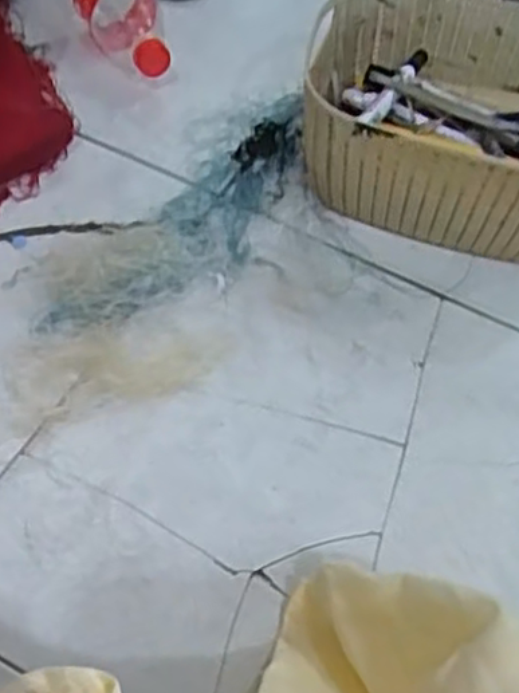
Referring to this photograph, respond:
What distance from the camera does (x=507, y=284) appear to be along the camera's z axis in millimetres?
694

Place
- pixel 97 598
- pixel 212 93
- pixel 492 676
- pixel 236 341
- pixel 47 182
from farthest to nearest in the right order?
pixel 212 93 > pixel 47 182 > pixel 236 341 > pixel 97 598 > pixel 492 676

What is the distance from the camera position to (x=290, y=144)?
733 mm

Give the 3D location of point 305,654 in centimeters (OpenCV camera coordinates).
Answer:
(2.8, 19.0, 51.5)

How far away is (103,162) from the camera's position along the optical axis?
2.488 ft

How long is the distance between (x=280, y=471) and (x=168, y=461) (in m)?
0.08

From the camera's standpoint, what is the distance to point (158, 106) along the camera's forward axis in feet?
2.60

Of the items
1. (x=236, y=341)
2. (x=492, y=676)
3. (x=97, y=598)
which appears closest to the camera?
(x=492, y=676)

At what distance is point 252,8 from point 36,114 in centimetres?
27.4

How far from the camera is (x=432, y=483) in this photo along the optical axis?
59.4 cm

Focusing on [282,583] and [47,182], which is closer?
[282,583]

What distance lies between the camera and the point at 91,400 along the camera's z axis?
0.61 metres

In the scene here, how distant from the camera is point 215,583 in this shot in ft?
1.78

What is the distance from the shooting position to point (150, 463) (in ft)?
1.93

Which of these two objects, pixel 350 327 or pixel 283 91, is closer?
pixel 350 327

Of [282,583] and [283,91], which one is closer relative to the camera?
[282,583]

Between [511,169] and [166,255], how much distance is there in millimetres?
255

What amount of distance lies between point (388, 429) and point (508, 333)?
5.29 inches

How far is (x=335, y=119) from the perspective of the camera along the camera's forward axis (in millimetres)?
629

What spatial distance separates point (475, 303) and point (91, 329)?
0.30 meters

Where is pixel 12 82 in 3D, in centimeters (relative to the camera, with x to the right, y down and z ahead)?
(-20.2, -21.4, 72.3)

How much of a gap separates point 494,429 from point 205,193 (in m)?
0.30

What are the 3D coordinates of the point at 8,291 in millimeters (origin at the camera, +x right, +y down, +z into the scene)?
(-195, -42, 673)
